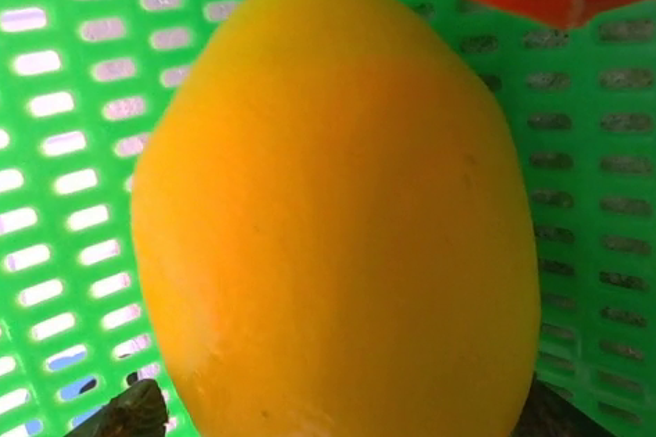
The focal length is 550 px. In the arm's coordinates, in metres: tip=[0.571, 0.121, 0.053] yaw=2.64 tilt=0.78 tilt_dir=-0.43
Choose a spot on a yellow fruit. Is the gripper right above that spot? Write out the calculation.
Yellow fruit: pixel (334, 236)
Going straight down, the gripper lands at: (337, 408)
Offset right in the picture ≈ 0.005 m
Offset up in the picture ≈ 0.039 m
Picture right, in the arm's axes = (cos(yaw), sin(yaw)) = (cos(2.64), sin(2.64)) = (-0.877, 0.481)
Picture up, in the arm's axes = (-sin(yaw), cos(yaw)) = (-0.481, -0.877)
Move = offset right * picture right + offset up * picture up = 0.005 * (-0.877, 0.481) + 0.039 * (-0.481, -0.877) = (-0.023, -0.032) m
New position = tip + move = (0.571, 0.121) + (-0.023, -0.032) = (0.548, 0.089) m
Distance to move = sqrt((-0.023)^2 + (-0.032)^2) = 0.039 m
Lined up (within 0.02 m)? 0.039 >= 0.02, so no
